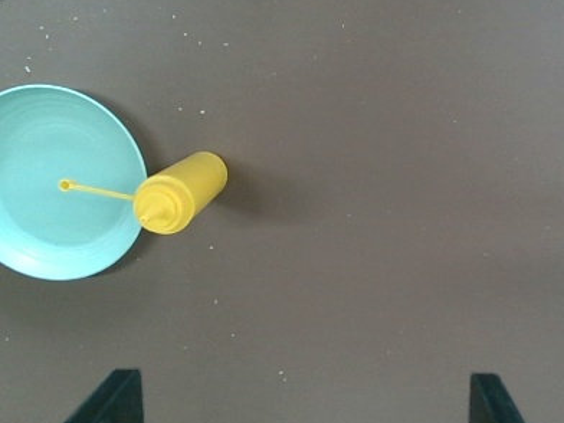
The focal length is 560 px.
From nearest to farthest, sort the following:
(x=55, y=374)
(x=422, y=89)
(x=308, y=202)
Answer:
(x=422, y=89) → (x=308, y=202) → (x=55, y=374)

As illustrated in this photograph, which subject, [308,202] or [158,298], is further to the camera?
[158,298]

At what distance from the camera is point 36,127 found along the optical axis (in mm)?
586

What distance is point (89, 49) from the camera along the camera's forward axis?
0.567 metres

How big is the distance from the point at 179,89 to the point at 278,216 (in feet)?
0.530

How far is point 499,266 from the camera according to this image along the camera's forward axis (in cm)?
56.8

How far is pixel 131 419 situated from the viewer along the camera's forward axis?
5.95 inches

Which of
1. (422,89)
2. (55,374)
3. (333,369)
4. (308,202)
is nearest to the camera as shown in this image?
(422,89)

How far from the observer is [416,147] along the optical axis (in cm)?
54.8

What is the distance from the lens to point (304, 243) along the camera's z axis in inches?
23.13

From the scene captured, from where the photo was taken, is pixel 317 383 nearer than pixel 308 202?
No

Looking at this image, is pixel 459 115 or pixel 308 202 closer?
pixel 459 115

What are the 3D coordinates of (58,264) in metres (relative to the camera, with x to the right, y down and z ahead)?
(-0.229, 0.053, 0.609)

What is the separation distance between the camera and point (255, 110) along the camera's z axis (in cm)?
56.0

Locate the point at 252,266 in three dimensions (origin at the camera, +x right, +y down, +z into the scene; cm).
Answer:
(-3.0, 5.8, 60.1)

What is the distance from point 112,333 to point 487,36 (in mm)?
502

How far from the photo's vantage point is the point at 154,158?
585 mm

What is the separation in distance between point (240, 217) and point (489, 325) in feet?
0.953

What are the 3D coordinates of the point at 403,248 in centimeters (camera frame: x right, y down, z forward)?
(12.8, 3.8, 57.6)

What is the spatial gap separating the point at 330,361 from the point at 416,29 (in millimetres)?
363

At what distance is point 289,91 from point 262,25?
2.70 inches

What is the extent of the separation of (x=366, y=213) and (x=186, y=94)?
0.218 metres

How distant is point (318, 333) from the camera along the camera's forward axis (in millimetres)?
611
